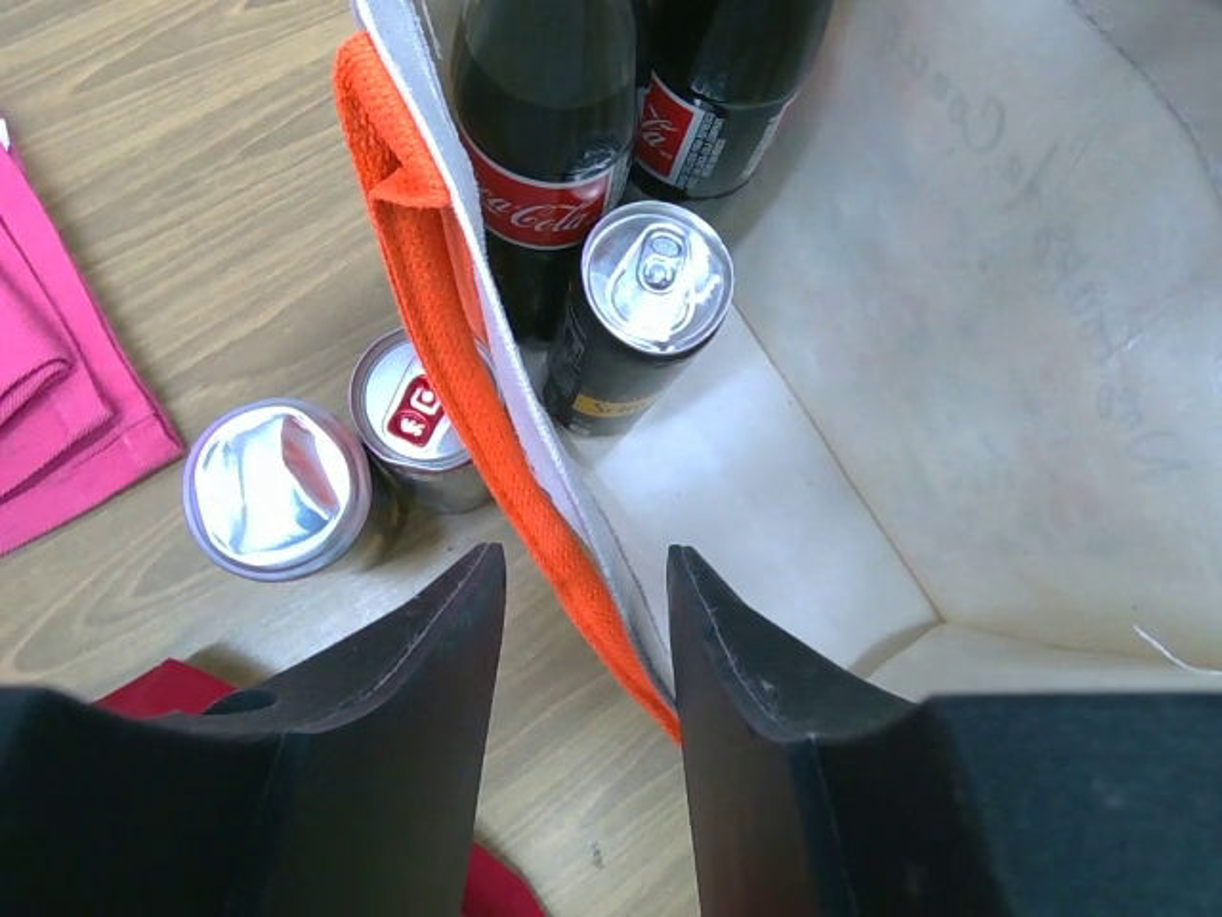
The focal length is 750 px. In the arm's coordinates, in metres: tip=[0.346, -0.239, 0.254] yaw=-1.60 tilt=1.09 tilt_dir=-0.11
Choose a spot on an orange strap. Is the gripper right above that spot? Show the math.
Orange strap: pixel (426, 256)
Spot straight below the gripper: (532, 599)
Gap right in the image ≈ -0.033 m
Gap up in the image ≈ 0.059 m
Image right, in the arm's axes = (cos(yaw), sin(yaw)) = (cos(-1.60), sin(-1.60)) = (-0.029, -1.000)
Image up, in the arm's axes = (-sin(yaw), cos(yaw)) = (1.000, -0.029)
Move = gap right × image right + gap up × image up = -0.033 × (-0.029, -1.000) + 0.059 × (1.000, -0.029) = (0.060, 0.031) m
Goal = tip + move = (0.346, -0.239) + (0.060, 0.031) = (0.406, -0.208) m
Length of the move = √(0.060² + 0.031²) = 0.068 m
Lined up (within 0.02 m)? 0.068 ≥ 0.02, so no
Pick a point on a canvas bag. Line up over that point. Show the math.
Canvas bag: pixel (940, 444)
Spot straight below the gripper: (532, 599)
Gap right in the image ≈ 0.176 m
Gap up in the image ≈ 0.067 m
Image right, in the arm's axes = (cos(yaw), sin(yaw)) = (cos(-1.60), sin(-1.60)) = (-0.029, -1.000)
Image up, in the arm's axes = (-sin(yaw), cos(yaw)) = (1.000, -0.029)
Move = gap right × image right + gap up × image up = 0.176 × (-0.029, -1.000) + 0.067 × (1.000, -0.029) = (0.062, -0.178) m
Goal = tip + move = (0.346, -0.239) + (0.062, -0.178) = (0.408, -0.417) m
Length of the move = √(0.062² + (-0.178)²) = 0.188 m
Lined up before moving (within 0.02 m)? 0.188 ≥ 0.02, so no
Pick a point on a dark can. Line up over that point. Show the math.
Dark can: pixel (652, 297)
Spot straight below the gripper: (532, 599)
Gap right in the image ≈ 0.031 m
Gap up in the image ≈ 0.096 m
Image right, in the arm's axes = (cos(yaw), sin(yaw)) = (cos(-1.60), sin(-1.60)) = (-0.029, -1.000)
Image up, in the arm's axes = (-sin(yaw), cos(yaw)) = (1.000, -0.029)
Move = gap right × image right + gap up × image up = 0.031 × (-0.029, -1.000) + 0.096 × (1.000, -0.029) = (0.095, -0.034) m
Goal = tip + move = (0.346, -0.239) + (0.095, -0.034) = (0.441, -0.273) m
Length of the move = √(0.095² + (-0.034)²) = 0.101 m
Lined up before moving (within 0.02 m)? 0.101 ≥ 0.02, so no
